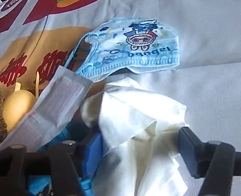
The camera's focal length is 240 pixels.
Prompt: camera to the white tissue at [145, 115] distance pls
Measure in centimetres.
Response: 13.5 cm

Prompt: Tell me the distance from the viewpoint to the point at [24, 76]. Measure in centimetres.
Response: 28.4 cm

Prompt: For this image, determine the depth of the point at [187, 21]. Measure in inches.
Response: 9.3 in

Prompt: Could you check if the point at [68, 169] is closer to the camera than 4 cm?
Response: no

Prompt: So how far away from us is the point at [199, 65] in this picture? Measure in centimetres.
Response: 18.9 cm

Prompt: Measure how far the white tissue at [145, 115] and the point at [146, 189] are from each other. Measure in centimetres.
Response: 4.2 cm

